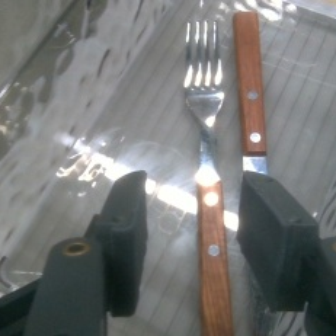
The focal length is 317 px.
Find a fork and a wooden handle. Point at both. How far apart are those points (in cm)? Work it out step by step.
Fork: pixel (207, 110), depth ≈ 20.2 cm
Wooden handle: pixel (251, 81), depth ≈ 19.4 cm
Gap in the image plane ≈ 3.0 cm
Depth gap = 20.2 − 19.4 = 0.8 cm
Straight-line distance = √(gap in the image plane² + depth gap²) = √(3.0² + 0.8²) = 3.1 cm
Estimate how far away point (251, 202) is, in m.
0.088
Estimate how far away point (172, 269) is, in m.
0.174
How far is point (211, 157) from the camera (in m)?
0.192
